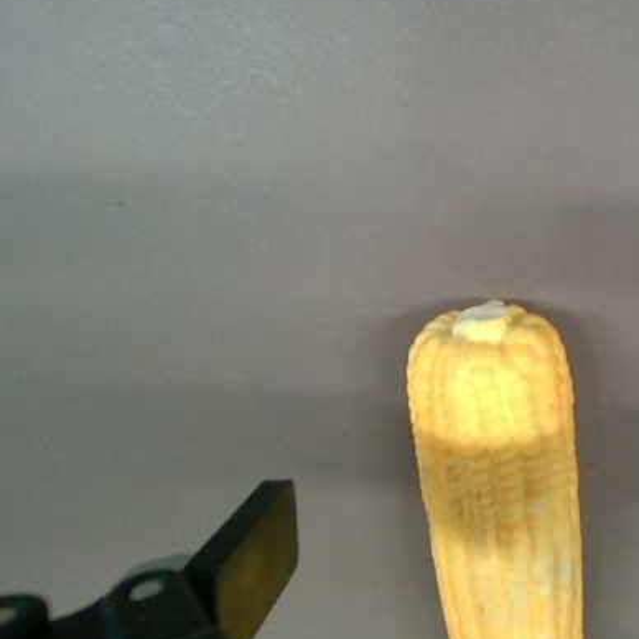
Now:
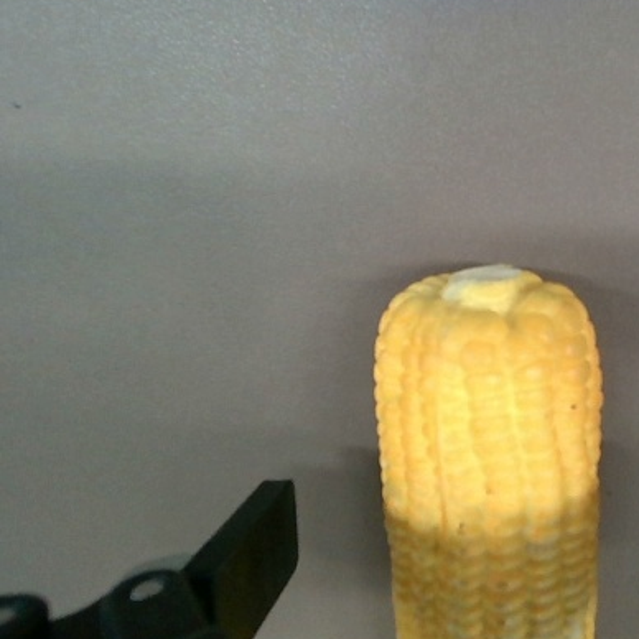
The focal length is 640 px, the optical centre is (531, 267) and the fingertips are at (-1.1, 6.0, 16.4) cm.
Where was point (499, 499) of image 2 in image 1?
[502, 474]
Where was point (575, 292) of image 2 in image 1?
[550, 320]
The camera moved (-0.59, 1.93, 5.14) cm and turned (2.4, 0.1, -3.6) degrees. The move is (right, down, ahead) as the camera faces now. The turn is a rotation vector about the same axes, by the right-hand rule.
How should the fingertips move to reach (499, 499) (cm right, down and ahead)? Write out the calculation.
Match in image 1: (502, 474)
Lens distortion: small, but there's too little parallax to triangulate reliably
Depth ≈ 12.7 cm
Right of the camera = (x − centre x) × depth ÷ focal length = (499 − 531) × 12.7 ÷ 640 = -0.6 cm
Down from the camera = (y − centre y) × depth ÷ focal length = (499 − 267) × 12.7 ÷ 640 = 4.6 cm
Offset = (right, down, depth) − fingertips = (-0.6, 4.6, 12.7) − (-1.1, 6.0, 16.4) = (0.5, -1.4, -3.7) cm
Between the fingers? maybe
